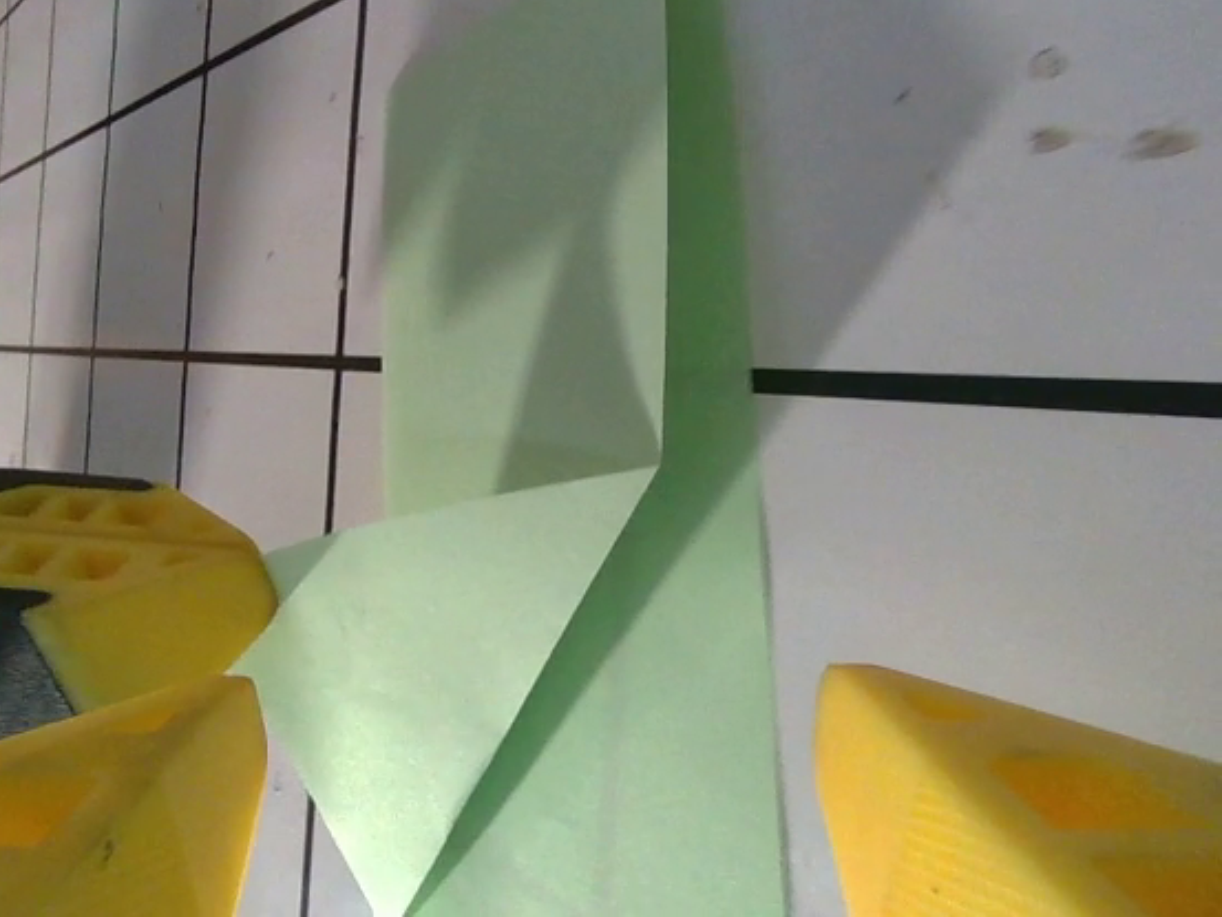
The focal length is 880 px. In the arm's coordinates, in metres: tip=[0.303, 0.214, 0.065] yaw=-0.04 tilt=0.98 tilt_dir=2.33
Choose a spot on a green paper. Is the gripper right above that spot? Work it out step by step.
Green paper: at (511, 675)
Spot straight below the gripper: (799, 660)
Error right in the image ≈ -0.054 m
Error up in the image ≈ -0.006 m
Image right, in the arm's axes = (cos(yaw), sin(yaw)) = (cos(-0.04), sin(-0.04)) = (0.999, -0.040)
Image up, in the arm's axes = (-sin(yaw), cos(yaw)) = (0.040, 0.999)
Move = error right × image right + error up × image up = -0.054 × (0.999, -0.040) + (-0.006) × (0.040, 0.999) = (-0.054, -0.004) m
Goal = tip + move = (0.303, 0.214) + (-0.054, -0.004) = (0.249, 0.210) m
Length of the move = √((-0.054)² + (-0.004)²) = 0.054 m
Lined up (within 0.02 m)? 0.054 ≥ 0.02, so no
